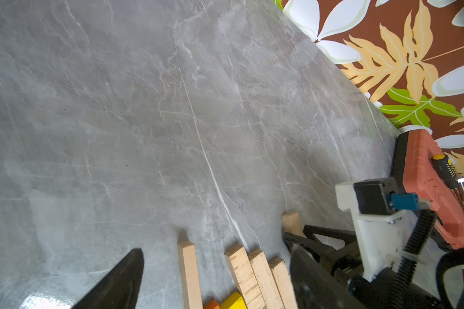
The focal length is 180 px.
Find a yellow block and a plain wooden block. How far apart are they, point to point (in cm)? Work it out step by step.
Yellow block: at (233, 308), depth: about 21.5 cm
Plain wooden block: at (237, 259), depth: about 23.0 cm
Difference in the image plane: about 4.8 cm
Depth difference = 23.0 - 21.5 = 1.5 cm
Straight-line distance = sqrt(difference in the image plane^2 + depth difference^2) = sqrt(4.8^2 + 1.5^2) = 5.0 cm
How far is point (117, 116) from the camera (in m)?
0.218
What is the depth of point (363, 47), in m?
0.439
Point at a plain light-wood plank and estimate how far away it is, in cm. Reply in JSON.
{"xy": [292, 222], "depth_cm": 28.7}
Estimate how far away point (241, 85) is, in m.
0.310
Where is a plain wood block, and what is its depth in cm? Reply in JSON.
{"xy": [278, 265], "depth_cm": 25.3}
